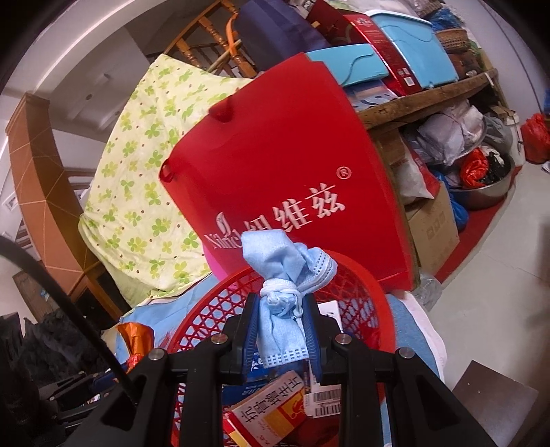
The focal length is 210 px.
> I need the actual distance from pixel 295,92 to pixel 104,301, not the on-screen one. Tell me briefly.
Looks like 145.9 cm.
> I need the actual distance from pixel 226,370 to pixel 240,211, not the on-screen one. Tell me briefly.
Looks like 21.9 cm.
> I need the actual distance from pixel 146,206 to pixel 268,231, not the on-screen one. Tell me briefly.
Looks like 124.3 cm.
